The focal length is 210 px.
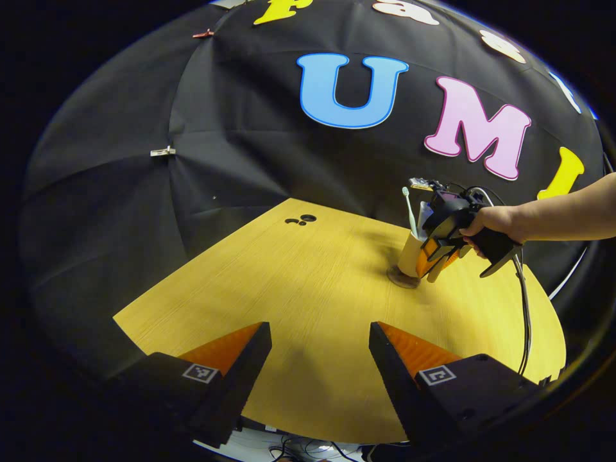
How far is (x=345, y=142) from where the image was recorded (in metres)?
0.56

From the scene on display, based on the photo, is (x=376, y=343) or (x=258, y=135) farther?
(x=258, y=135)

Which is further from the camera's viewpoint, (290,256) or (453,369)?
(290,256)

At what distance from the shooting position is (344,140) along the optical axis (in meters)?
0.56

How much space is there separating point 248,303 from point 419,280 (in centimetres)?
36.1

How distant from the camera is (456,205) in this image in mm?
237

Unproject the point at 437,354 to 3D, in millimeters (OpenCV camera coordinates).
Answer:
(76, 85, 84)

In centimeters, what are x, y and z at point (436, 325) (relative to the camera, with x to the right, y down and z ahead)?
(23.2, 19.6, 28.4)

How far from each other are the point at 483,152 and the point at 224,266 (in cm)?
78.0

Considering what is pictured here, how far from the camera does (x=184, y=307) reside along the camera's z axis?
0.906 ft

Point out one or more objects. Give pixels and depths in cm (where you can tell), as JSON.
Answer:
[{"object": "cable", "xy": [525, 314]}, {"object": "cup", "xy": [410, 255], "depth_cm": 35.5}, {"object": "toothpaste", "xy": [423, 215]}, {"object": "worktop", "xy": [298, 282], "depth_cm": 37.7}, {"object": "round brown coaster", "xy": [399, 278], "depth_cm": 40.3}]

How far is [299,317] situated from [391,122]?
0.60 metres

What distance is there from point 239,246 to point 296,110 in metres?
0.49

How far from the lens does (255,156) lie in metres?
0.66

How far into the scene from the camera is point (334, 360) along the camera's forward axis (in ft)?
0.75

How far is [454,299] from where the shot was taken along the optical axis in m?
0.34

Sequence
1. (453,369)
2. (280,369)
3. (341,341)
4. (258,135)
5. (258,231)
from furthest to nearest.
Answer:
(258,135) → (258,231) → (341,341) → (280,369) → (453,369)

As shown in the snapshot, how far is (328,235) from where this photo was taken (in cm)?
56.8
